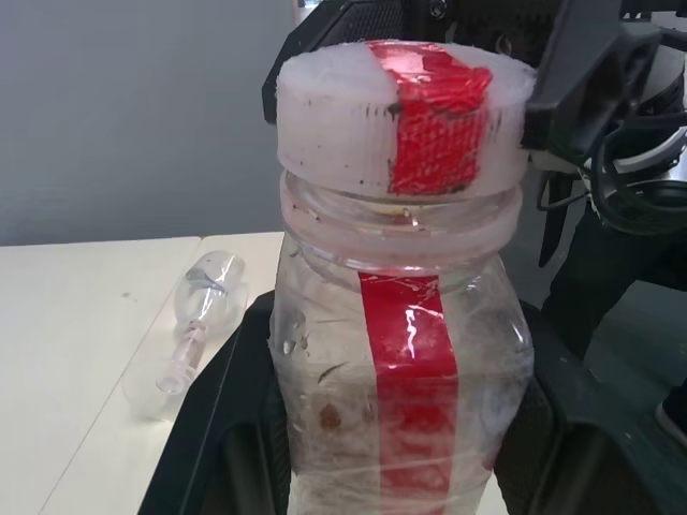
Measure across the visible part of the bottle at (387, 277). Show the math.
True size ≈ 3.7 cm
Edge pixels: (277, 277), (507, 278)
Size in pixels = √((507 - 277)² + (278 - 277)²) = 230 px
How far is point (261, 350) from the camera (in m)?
0.068
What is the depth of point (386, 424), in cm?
6.2
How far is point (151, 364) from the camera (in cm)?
37.5
